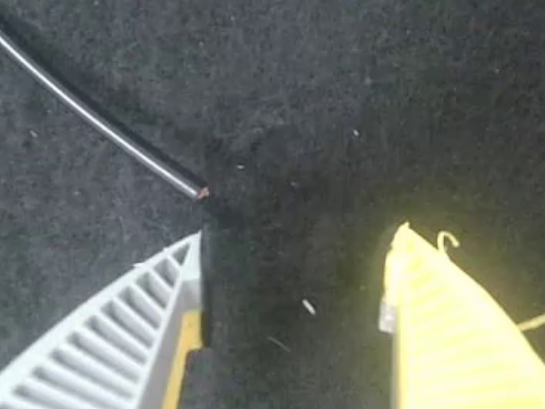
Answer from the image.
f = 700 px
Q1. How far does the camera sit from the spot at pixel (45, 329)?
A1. Approx. 142 millimetres.

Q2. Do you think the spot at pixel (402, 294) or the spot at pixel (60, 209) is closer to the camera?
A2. The spot at pixel (402, 294).

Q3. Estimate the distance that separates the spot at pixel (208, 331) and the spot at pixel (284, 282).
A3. Approx. 23 millimetres.

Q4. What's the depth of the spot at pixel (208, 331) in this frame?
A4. Approx. 130 millimetres.

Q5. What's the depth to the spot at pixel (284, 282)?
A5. Approx. 146 millimetres.

